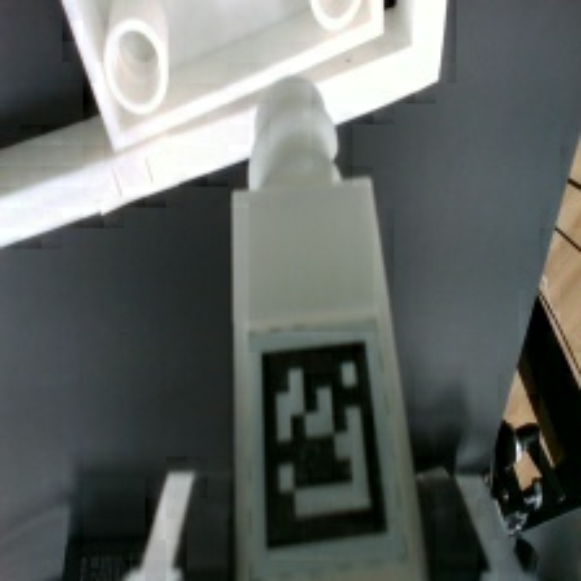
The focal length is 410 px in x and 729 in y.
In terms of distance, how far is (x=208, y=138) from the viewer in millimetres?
251

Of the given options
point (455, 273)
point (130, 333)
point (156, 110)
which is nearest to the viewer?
point (156, 110)

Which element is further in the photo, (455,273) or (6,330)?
(455,273)

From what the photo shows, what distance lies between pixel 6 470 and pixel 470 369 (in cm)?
48.5

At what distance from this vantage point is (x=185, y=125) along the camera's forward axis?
24.7 cm

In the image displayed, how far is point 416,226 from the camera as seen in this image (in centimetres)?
35.7

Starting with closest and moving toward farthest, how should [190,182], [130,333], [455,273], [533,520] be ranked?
[190,182]
[130,333]
[455,273]
[533,520]

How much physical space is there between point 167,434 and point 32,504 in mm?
148

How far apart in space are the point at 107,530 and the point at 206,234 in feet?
0.904

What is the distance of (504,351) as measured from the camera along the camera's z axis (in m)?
0.465

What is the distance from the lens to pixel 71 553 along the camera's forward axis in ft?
1.522

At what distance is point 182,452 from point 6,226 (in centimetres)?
22.5

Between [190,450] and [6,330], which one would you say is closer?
[6,330]

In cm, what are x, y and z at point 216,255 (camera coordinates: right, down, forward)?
(-6.3, -1.4, 33.0)

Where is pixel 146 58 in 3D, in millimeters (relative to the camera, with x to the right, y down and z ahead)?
(-87, -75, 242)

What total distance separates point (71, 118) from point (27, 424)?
0.651 ft

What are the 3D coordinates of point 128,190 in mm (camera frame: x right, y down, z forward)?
(-104, -34, 258)

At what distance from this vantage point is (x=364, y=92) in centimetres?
25.7

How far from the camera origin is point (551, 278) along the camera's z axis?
1.887 metres

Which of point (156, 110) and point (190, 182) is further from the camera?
point (190, 182)

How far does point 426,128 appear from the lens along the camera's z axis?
12.39 inches

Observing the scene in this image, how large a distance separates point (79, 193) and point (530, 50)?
0.317 meters

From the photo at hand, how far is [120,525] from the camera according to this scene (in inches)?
18.56
